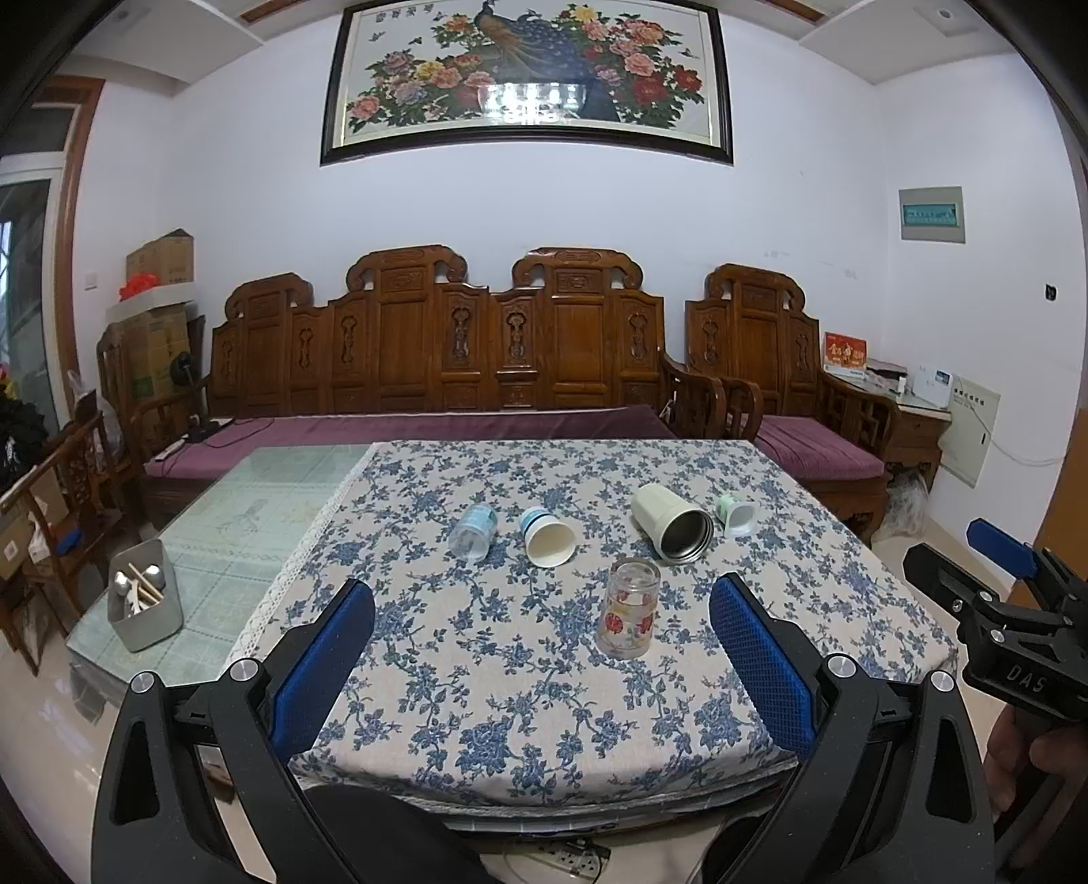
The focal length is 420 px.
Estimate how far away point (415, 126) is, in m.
1.296
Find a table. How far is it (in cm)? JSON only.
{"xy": [257, 503], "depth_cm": 72.1}
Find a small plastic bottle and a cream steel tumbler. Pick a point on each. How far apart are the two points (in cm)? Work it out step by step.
Small plastic bottle: at (474, 532), depth ≈ 58.4 cm
Cream steel tumbler: at (672, 523), depth ≈ 60.5 cm
Gap in the image plane ≈ 29.2 cm
Depth gap = 60.5 − 58.4 = 2.1 cm
Straight-line distance = √(gap in the image plane² + depth gap²) = √(29.2² + 2.1²) = 29.3 cm
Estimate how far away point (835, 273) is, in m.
1.535
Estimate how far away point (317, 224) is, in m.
1.450
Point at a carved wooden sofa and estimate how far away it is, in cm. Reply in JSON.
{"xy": [503, 360], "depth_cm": 162.9}
